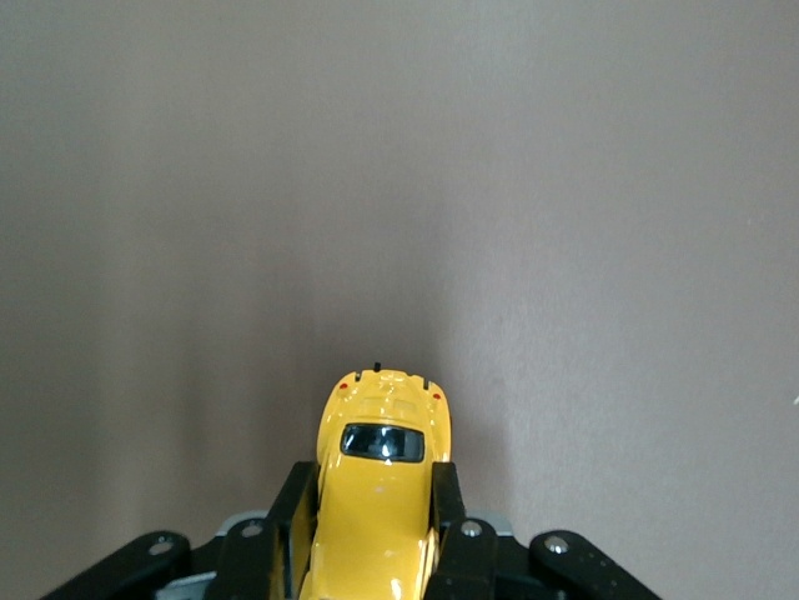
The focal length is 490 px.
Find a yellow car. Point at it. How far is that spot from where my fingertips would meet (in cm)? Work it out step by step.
Where the fingertips would meet: pixel (373, 488), depth ≈ 16.4 cm
Yellow car: pixel (383, 430), depth ≈ 14.6 cm
Forward = object depth - fingertip depth = 14.6 - 16.4 = -1.8 cm
Right of the fingertips ≈ 0.4 cm
Down from the fingertips ≈ -2.5 cm
Straight-line distance = √(forward² + right² + down²) = √((-1.8)² + 0.4² + (-2.5)²) = 3.1 cm
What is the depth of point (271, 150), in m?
0.199
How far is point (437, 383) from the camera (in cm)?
18.7
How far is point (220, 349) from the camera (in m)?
0.192
